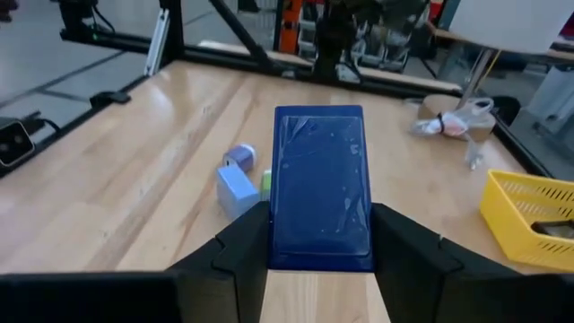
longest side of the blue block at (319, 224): 2.4 inches
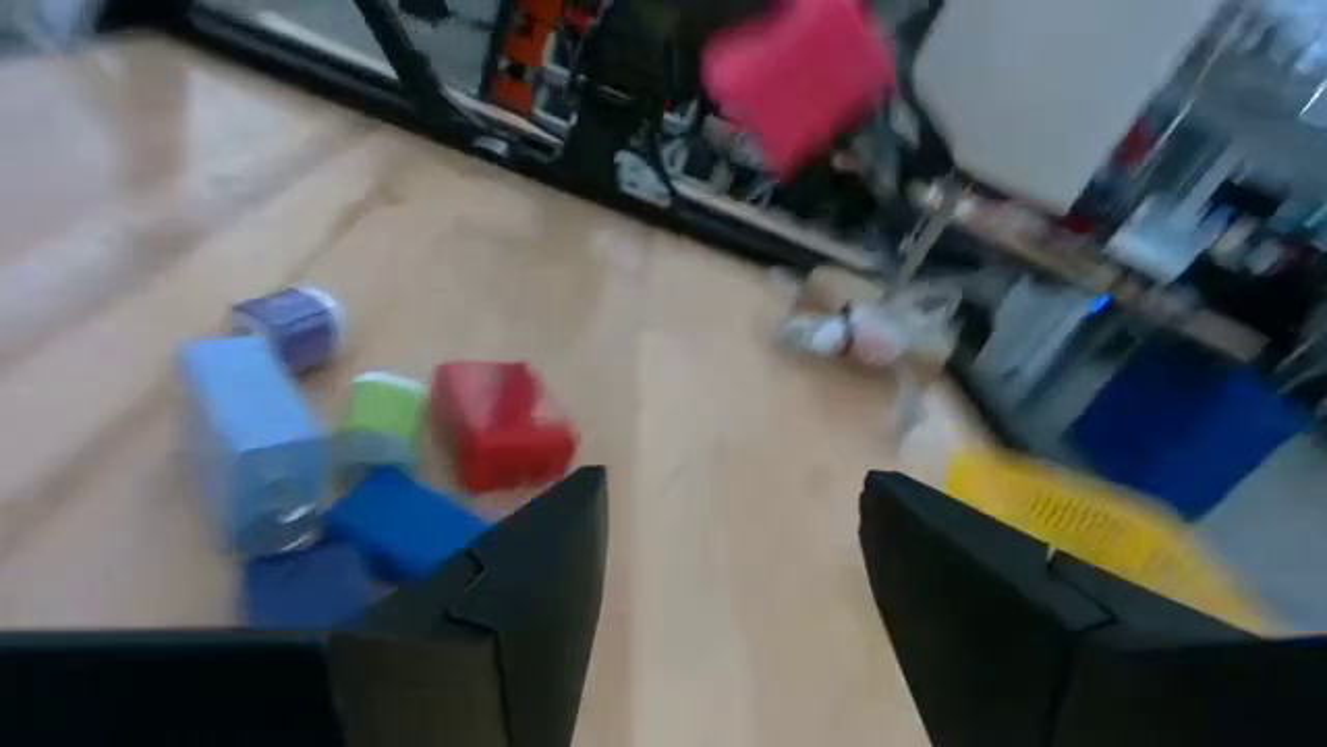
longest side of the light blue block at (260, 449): 2.9 inches
